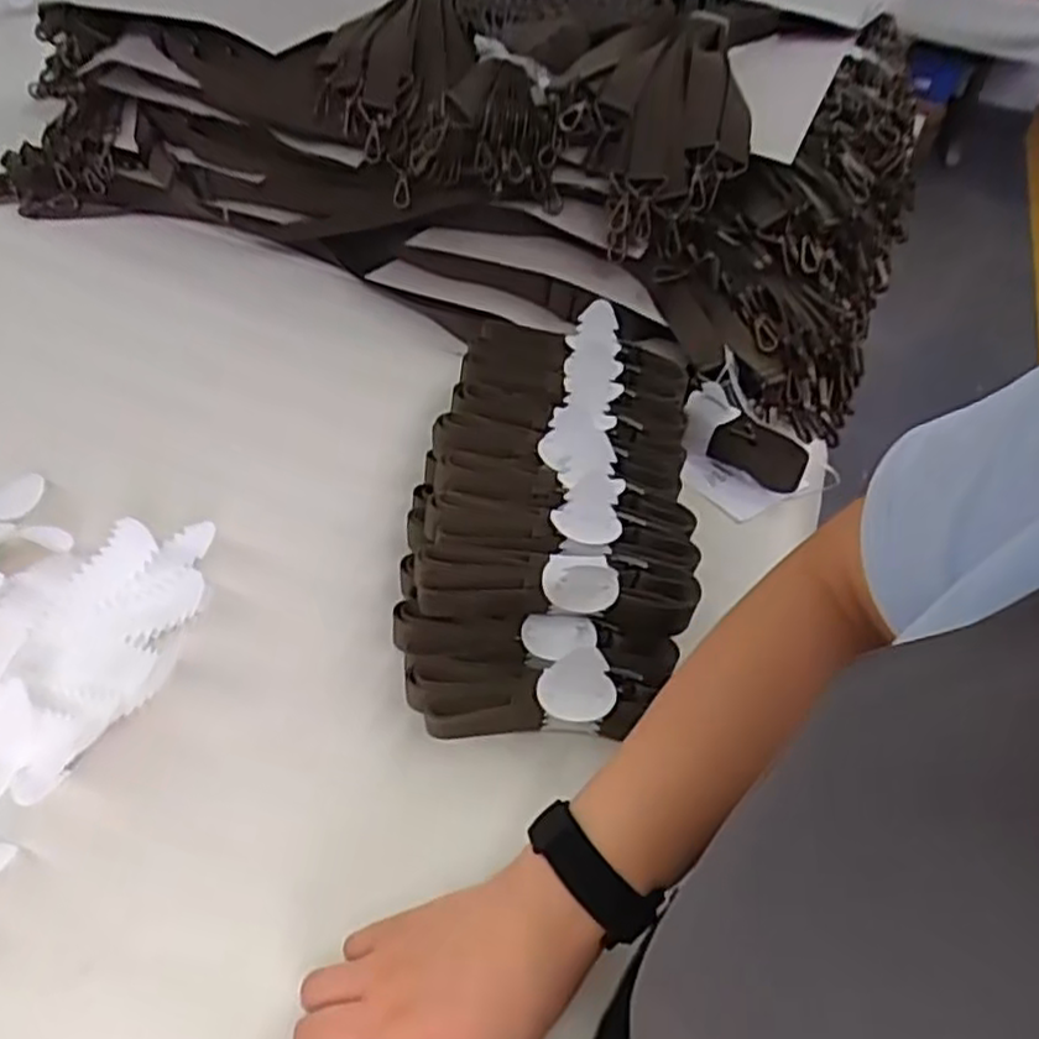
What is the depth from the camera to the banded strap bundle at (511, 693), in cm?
54.9
